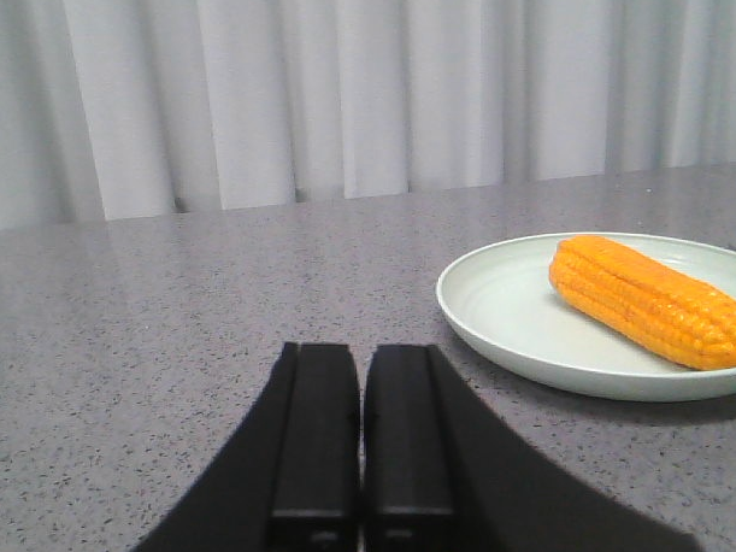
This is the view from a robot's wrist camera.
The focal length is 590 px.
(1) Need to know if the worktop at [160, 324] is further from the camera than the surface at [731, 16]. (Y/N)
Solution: N.
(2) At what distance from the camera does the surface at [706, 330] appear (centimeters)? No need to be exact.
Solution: Depth: 28 cm.
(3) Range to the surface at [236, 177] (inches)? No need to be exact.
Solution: Somewhere near 27 in.
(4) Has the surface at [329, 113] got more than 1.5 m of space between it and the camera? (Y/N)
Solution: N.
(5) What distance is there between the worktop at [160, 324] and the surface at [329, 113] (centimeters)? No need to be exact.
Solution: I get 36 cm.
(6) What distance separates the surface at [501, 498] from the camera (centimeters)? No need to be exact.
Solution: I'd estimate 7 cm.
